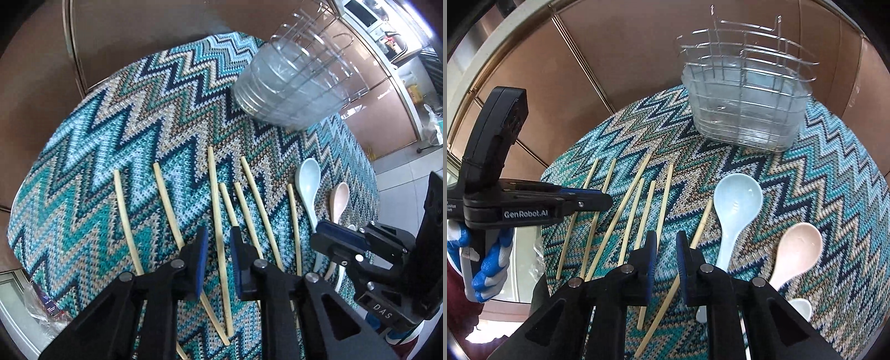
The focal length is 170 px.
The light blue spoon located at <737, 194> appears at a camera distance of 15.9 cm.
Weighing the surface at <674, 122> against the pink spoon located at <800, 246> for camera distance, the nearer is the pink spoon located at <800, 246>.
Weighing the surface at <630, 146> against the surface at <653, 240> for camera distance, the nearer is the surface at <653, 240>.
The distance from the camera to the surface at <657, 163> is 22.2 cm.
